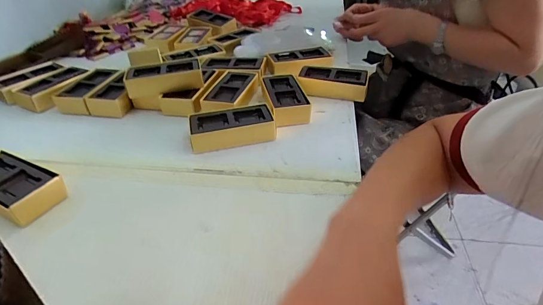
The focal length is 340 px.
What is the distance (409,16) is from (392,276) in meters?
0.664

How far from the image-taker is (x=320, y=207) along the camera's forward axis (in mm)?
370

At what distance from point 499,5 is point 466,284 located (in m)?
0.843

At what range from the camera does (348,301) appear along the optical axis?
0.195 meters

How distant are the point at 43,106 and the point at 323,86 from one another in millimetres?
463

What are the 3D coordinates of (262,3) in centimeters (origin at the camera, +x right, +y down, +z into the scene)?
(-2.5, -42.4, 97.6)

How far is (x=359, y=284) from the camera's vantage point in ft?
0.658

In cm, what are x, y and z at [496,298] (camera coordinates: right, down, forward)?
(68.2, 44.2, 103.8)

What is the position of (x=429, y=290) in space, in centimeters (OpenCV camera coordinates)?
(48.9, 42.8, 105.6)

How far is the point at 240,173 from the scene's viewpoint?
1.394ft

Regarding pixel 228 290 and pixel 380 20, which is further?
pixel 380 20

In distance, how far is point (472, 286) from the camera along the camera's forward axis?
1.068 metres

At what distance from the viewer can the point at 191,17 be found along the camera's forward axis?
0.845 meters

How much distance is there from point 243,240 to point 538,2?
0.670 metres

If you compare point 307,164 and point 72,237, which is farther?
point 307,164

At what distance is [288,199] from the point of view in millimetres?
387

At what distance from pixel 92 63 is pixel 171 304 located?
0.644 meters

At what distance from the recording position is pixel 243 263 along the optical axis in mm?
321

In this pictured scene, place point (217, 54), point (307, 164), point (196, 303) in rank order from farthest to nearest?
point (217, 54) > point (307, 164) > point (196, 303)

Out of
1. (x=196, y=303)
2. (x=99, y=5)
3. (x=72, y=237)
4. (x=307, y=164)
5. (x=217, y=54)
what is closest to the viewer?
(x=196, y=303)

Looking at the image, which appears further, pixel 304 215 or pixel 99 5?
pixel 99 5

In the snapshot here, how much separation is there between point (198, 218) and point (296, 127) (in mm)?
207

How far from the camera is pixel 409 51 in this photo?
757 mm
